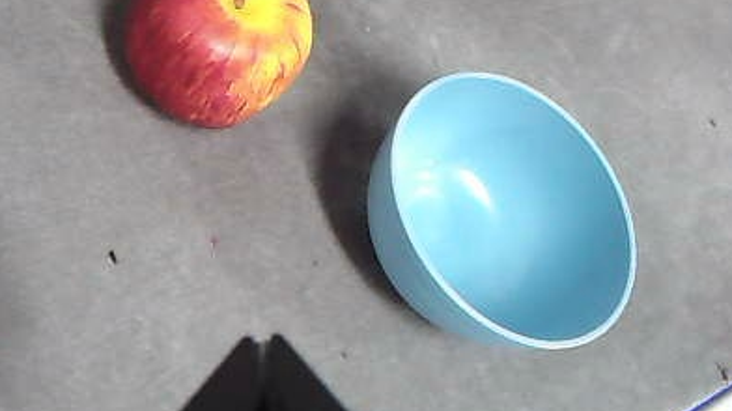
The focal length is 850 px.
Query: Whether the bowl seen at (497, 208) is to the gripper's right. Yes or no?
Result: Yes
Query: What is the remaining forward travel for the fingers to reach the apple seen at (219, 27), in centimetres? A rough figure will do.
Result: Estimated 21 centimetres.
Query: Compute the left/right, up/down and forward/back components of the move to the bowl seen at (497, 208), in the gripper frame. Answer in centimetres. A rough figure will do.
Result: Shift 11 centimetres right, 10 centimetres down and 27 centimetres forward.
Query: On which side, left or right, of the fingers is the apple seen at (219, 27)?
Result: Going by the photo, left.
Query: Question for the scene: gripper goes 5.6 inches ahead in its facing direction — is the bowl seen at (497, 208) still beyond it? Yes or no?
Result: Yes
